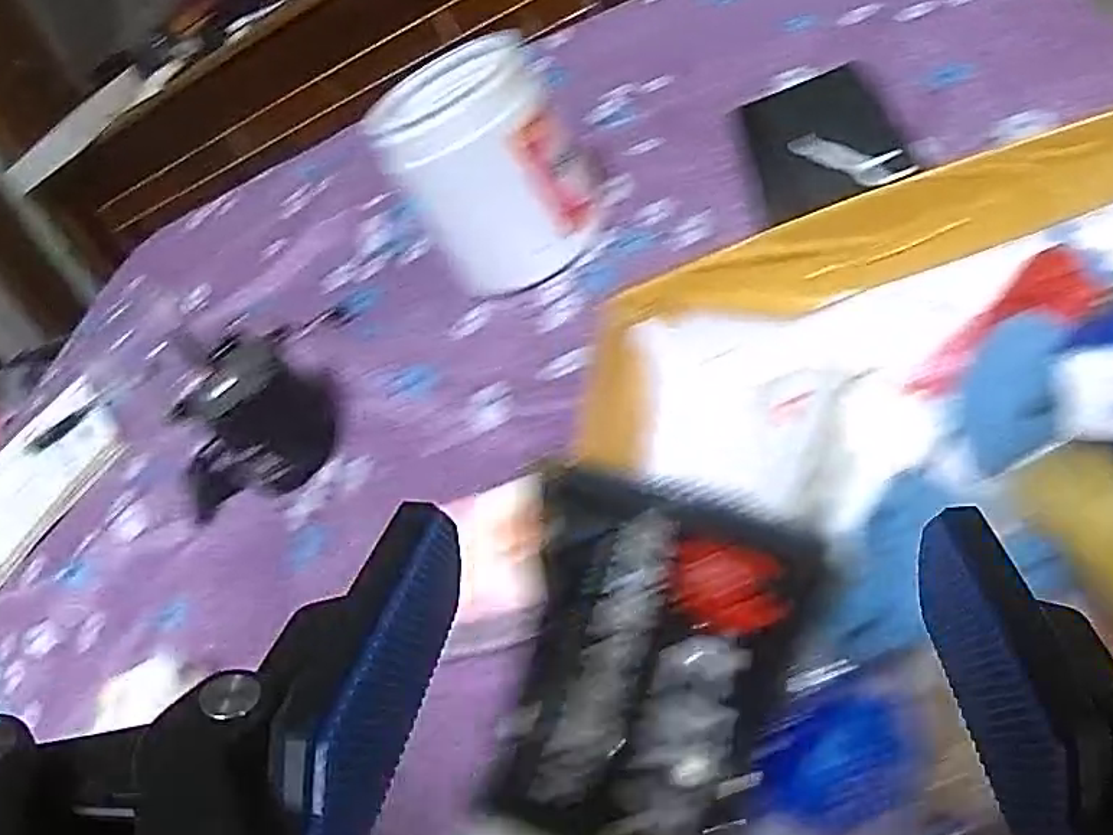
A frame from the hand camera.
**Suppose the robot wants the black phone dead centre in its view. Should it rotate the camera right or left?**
right

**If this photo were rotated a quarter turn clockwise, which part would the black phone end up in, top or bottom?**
bottom

